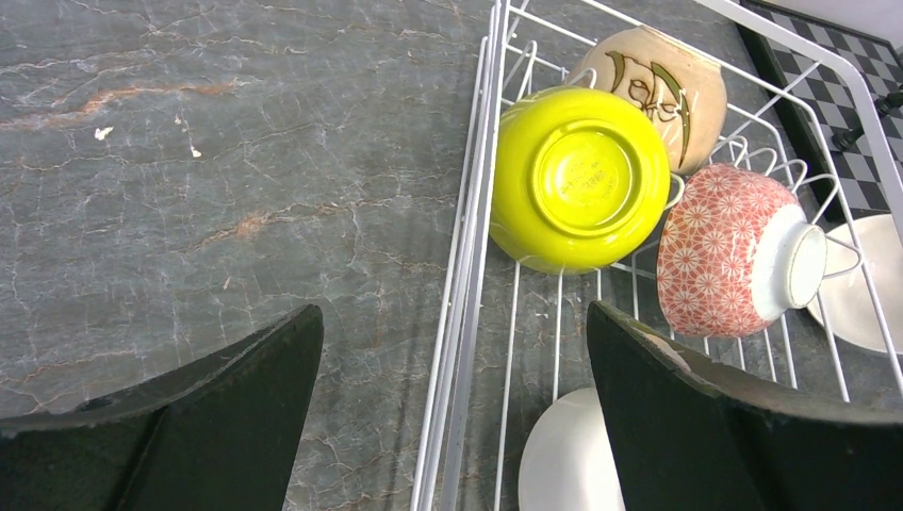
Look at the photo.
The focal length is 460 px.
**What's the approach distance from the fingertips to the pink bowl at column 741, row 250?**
Around 7.9 cm forward.

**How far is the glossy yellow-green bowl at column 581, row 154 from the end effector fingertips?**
About 12.5 cm.

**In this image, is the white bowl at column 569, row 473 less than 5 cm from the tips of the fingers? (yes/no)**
No

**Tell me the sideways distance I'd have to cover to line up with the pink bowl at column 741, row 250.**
15.7 cm right, approximately.

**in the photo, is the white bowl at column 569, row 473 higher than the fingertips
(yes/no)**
No.

